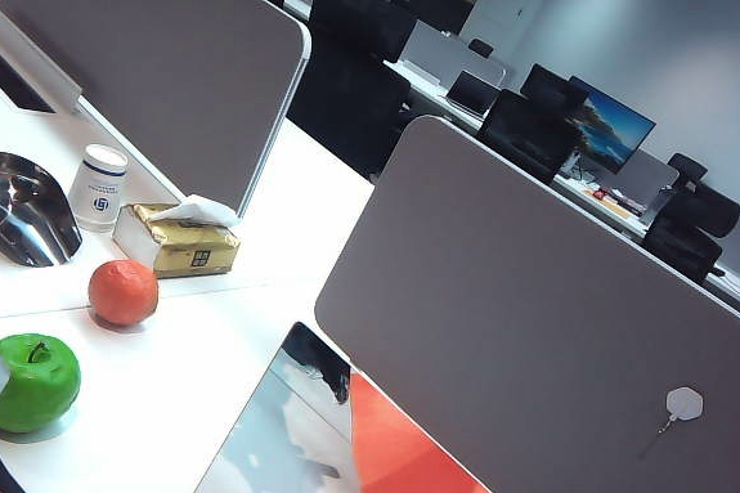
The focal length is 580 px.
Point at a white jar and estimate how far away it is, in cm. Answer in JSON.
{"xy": [99, 187], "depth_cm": 77.4}
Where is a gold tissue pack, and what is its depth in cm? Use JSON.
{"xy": [184, 237], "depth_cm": 77.2}
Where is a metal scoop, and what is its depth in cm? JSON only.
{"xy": [14, 205], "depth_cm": 71.0}
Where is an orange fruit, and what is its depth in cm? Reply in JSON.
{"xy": [122, 291], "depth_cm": 62.6}
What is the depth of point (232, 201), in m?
0.894
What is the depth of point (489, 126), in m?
3.142
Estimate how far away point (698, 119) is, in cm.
424.1
